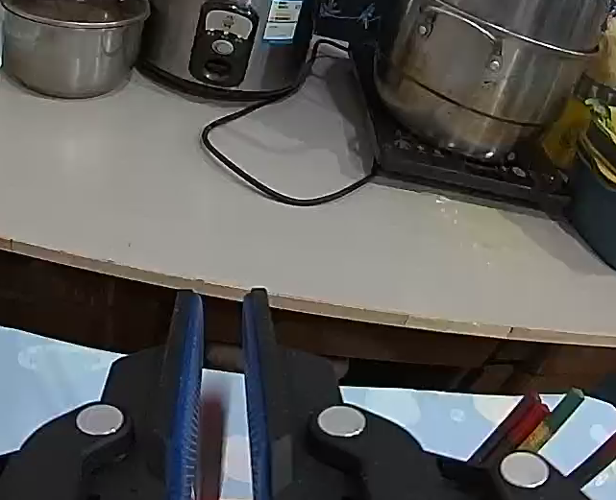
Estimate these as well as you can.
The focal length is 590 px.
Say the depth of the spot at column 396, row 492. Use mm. Approximately 68 millimeters.
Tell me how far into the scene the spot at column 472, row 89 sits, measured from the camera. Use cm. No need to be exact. Approximately 64 centimeters.
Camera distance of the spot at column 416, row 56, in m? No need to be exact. Approximately 0.66 meters.
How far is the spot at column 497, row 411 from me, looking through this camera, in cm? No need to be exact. Approximately 52 centimeters.
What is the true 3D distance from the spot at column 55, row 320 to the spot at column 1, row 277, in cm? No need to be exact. Approximately 7 centimeters.
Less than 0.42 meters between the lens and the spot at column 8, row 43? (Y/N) N.
